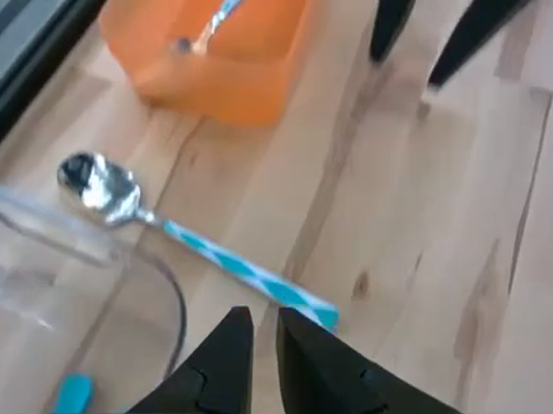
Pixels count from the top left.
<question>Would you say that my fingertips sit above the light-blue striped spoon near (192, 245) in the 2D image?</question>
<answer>No.</answer>
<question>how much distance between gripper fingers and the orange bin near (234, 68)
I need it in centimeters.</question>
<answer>Looks like 19.8cm.</answer>
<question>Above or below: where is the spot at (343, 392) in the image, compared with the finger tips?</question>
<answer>The spot at (343, 392) appears below the finger tips in the image.</answer>
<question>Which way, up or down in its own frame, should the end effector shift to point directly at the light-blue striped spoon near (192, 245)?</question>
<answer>Shift down.</answer>
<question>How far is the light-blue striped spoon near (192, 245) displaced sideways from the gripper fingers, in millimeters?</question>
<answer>Should be 30mm left.</answer>
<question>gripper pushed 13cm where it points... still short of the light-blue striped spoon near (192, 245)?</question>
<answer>Yes</answer>
